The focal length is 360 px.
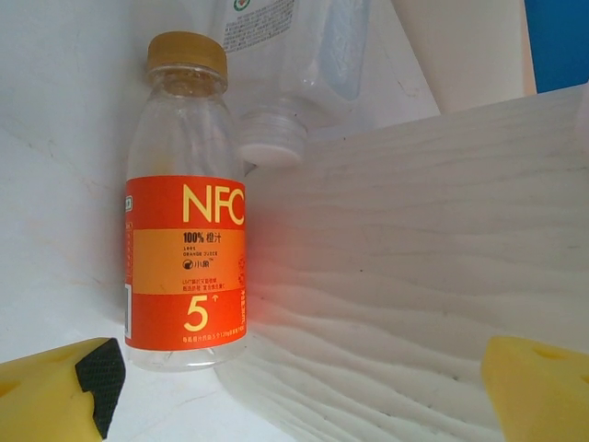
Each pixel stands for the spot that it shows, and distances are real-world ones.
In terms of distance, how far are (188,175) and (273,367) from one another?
4.08 inches

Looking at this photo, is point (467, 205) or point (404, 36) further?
point (404, 36)

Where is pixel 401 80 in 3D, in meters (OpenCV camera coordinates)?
(0.132, -0.173, 0.446)

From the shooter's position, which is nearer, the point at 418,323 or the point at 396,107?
the point at 418,323

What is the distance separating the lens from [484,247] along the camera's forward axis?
0.132 meters

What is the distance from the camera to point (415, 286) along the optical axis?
0.143 m

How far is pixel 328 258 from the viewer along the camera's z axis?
0.172 m

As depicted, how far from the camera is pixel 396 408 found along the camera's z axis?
14.0 centimetres

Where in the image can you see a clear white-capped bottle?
(271,136)

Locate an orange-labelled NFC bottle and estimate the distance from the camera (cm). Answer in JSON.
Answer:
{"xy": [185, 261], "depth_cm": 15.3}

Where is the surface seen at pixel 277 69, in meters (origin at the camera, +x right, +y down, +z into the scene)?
(-0.009, -0.081, 0.193)

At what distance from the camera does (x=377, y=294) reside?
15.2cm

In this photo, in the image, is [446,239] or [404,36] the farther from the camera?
[404,36]

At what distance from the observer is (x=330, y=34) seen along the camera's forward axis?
191mm

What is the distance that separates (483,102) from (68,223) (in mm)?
552

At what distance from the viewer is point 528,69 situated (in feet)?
1.492

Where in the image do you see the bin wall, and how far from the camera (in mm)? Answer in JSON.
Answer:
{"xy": [415, 266], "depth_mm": 146}

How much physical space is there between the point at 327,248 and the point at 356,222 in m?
0.019

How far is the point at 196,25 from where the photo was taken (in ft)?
0.713

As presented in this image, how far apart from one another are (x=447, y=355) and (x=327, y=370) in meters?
0.053
